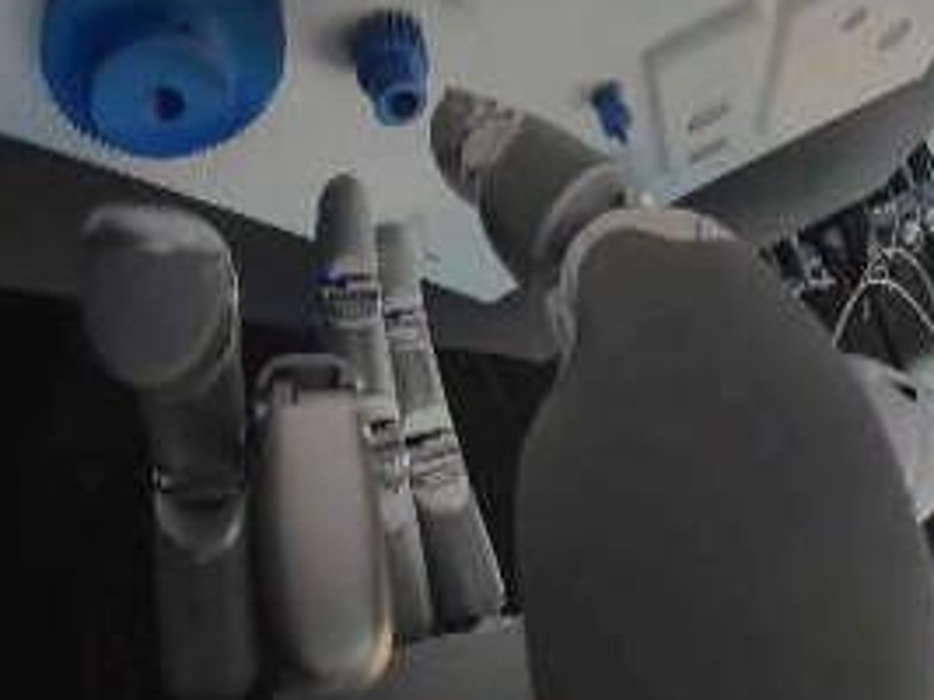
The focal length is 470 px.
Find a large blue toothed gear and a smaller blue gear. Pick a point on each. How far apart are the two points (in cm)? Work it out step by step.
Large blue toothed gear: at (162, 29), depth ≈ 7.2 cm
Smaller blue gear: at (390, 50), depth ≈ 11.7 cm
Difference across the image ≈ 4.0 cm
Depth difference = 11.7 − 7.2 = 4.5 cm
Straight-line distance = √(difference across the image² + depth difference²) = √(4.0² + 4.5²) = 6.0 cm
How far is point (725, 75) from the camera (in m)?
0.192
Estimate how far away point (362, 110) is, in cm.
15.1
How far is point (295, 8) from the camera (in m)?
0.106
